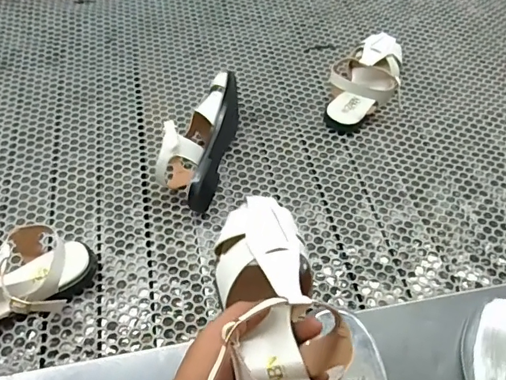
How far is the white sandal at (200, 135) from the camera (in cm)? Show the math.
Edge pixels: (233, 72), (187, 203)
Actual span ≈ 20.8 cm
Span in pixels = √((233 − 187)² + (203 − 72)²) = 139 px
Focal length ≈ 460 px
Depth = focal length × actual span / span in pixels = 460 × 20.8 / 139 = 68.8 cm
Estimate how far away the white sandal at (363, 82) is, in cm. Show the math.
Edge pixels: (323, 114), (402, 56)
Actual span ≈ 17.0 cm
Span in pixels = √((402 − 323)² + (114 − 56)²) = 98 px
Depth = focal length × actual span / span in pixels = 460 × 17.0 / 98 = 79.8 cm
